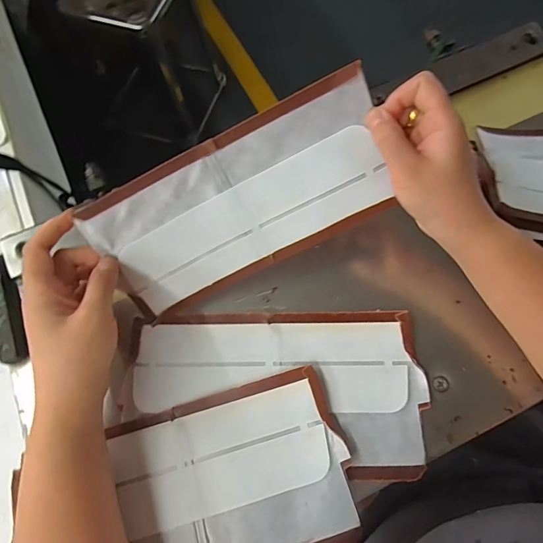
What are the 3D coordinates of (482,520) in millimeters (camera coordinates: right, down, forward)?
(125, 147, 231)

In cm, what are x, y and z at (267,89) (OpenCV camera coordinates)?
(-1.6, -68.6, 147.8)

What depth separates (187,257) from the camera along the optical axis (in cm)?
31.9

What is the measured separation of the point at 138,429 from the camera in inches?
11.83

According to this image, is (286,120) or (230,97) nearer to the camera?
(286,120)

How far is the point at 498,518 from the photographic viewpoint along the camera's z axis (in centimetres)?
22.2

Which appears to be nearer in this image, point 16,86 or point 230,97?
point 16,86

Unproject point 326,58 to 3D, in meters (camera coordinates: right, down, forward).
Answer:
(0.273, -1.058, 1.940)

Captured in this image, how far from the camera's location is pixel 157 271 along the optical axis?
0.318 metres

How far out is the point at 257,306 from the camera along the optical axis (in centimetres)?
33.9

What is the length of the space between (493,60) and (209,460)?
46.5cm

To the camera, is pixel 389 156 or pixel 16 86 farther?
pixel 16 86

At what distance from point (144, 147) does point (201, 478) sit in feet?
4.027

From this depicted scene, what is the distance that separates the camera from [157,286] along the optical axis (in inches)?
12.68

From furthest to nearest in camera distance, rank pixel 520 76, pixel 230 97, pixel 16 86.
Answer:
1. pixel 230 97
2. pixel 16 86
3. pixel 520 76

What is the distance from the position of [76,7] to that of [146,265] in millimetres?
1070

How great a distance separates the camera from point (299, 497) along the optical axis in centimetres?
28.4

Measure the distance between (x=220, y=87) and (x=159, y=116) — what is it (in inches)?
12.21

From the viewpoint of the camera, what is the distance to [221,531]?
0.279m

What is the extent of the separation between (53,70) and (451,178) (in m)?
1.444

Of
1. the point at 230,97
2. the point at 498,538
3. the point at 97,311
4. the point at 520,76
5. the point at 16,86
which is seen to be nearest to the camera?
the point at 498,538

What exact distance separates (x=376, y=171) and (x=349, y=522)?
256 mm

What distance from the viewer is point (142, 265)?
0.311 m
